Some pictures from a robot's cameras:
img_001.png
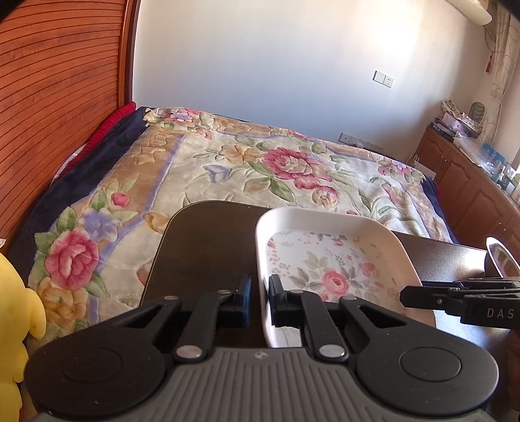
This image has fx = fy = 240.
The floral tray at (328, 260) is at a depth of 8.2 inches.
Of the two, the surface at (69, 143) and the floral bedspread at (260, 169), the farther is the floral bedspread at (260, 169).
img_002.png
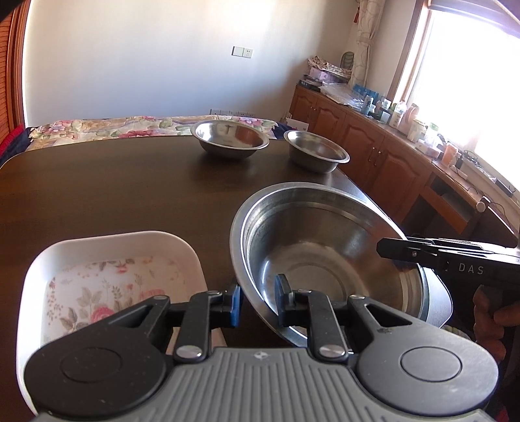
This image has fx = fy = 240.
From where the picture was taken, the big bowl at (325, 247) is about 8.8 inches away.
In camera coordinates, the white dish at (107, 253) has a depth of 7.0 inches.
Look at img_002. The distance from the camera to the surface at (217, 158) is 15.4 inches.
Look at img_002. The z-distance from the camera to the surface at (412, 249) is 6.9 inches.
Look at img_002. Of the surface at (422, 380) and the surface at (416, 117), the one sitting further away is the surface at (416, 117).
